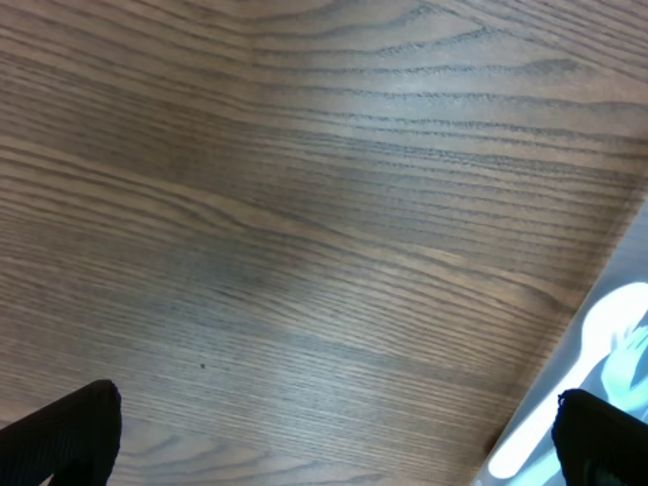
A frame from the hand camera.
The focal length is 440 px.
gripper lateral delta to the white spoon at column 617, row 313: right by 17cm
fingers to the white spoon at column 617, row 313 forward along the gripper's axis: 15cm
